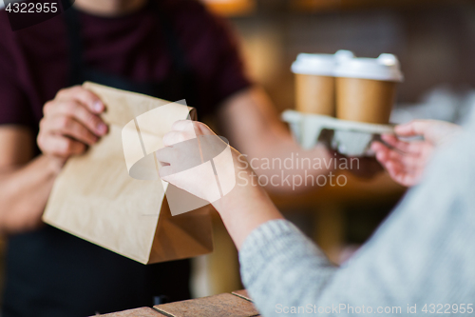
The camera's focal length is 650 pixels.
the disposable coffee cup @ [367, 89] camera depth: 96.9 cm.
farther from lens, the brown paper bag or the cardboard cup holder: The cardboard cup holder.
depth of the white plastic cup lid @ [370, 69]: 96.0 cm.
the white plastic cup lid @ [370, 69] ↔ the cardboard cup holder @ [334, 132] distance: 11.7 cm.
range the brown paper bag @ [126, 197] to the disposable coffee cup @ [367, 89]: 39.7 cm.
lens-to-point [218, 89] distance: 121.5 cm.
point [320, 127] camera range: 102.4 cm.
